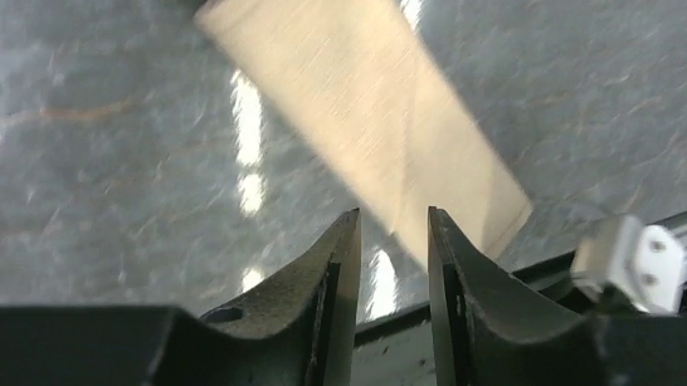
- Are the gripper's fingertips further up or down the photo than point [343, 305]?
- up
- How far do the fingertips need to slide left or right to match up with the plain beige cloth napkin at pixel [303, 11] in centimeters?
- left by 4.2 cm
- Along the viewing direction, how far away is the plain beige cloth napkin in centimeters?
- 22.8 cm
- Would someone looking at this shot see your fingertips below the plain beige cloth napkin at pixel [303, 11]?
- yes
